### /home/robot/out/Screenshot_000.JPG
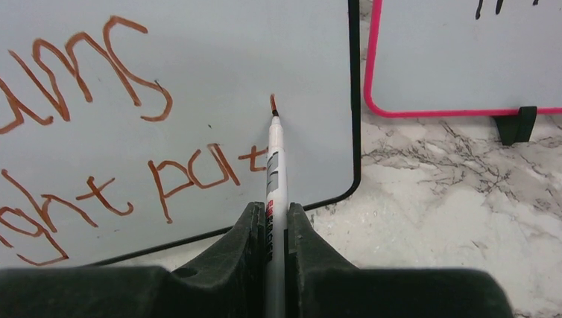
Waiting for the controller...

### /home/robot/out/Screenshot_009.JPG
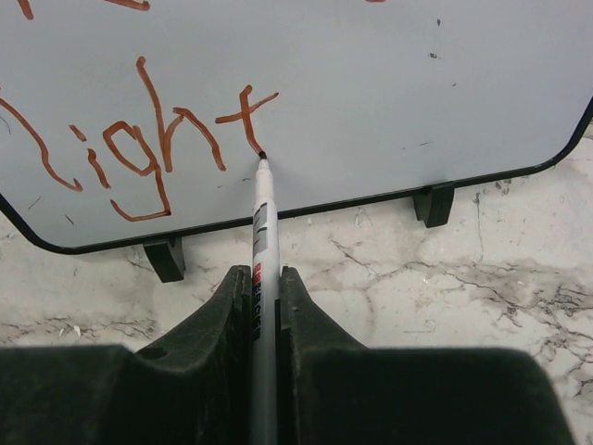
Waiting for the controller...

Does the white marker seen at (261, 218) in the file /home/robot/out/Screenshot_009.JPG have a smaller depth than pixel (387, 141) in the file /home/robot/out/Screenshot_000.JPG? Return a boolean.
true
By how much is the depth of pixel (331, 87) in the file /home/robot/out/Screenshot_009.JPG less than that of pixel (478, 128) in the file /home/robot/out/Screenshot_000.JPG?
0.124m
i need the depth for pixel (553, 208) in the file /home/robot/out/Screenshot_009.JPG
0.260m
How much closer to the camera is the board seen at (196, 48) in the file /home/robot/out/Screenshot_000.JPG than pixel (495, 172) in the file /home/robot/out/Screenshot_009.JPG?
0.070m
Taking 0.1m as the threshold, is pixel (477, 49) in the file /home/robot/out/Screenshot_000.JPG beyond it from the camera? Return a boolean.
true
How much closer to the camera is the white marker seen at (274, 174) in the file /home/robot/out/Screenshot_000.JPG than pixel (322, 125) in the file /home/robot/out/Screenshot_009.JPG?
0.031m
